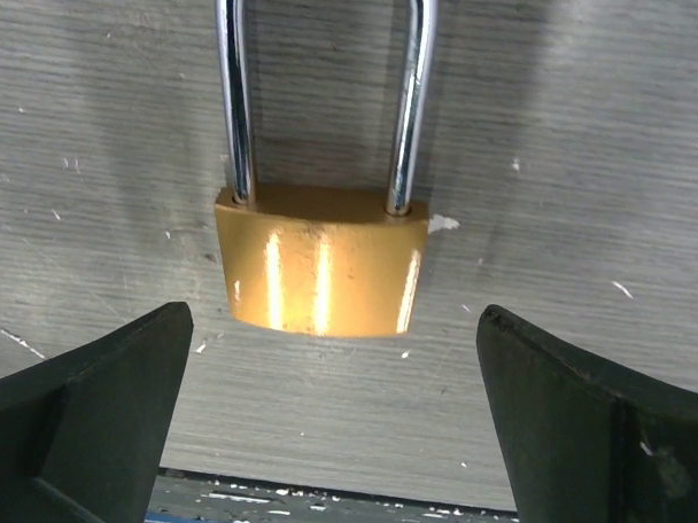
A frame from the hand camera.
The padlock at (323, 247) lies ahead of the gripper tips, along the gripper axis, by 0.7 centimetres.
